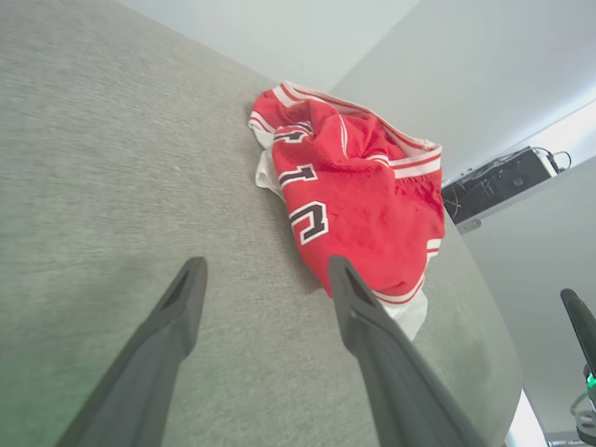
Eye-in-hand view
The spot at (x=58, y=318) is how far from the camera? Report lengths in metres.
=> That's 0.103m.
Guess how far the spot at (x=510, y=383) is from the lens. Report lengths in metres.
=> That's 0.432m.
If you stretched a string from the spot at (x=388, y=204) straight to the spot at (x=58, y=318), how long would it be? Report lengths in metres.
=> That's roughly 0.192m.
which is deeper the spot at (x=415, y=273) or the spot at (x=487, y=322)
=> It's the spot at (x=487, y=322).
